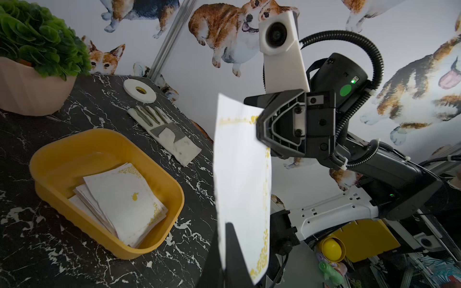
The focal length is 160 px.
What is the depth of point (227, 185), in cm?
8.8
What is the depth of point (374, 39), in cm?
51.3
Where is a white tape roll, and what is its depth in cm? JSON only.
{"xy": [138, 89], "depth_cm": 63.4}
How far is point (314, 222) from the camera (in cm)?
40.2
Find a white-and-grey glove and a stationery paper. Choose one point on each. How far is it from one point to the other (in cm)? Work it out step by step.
White-and-grey glove: at (151, 118), depth ≈ 55.8 cm
Stationery paper: at (236, 201), depth ≈ 9.3 cm
Difference across the image ≈ 28.3 cm
Depth difference = 55.8 - 9.3 = 46.5 cm
Straight-line distance = √(difference across the image² + depth difference²) = √(28.3² + 46.5²) = 54.4 cm
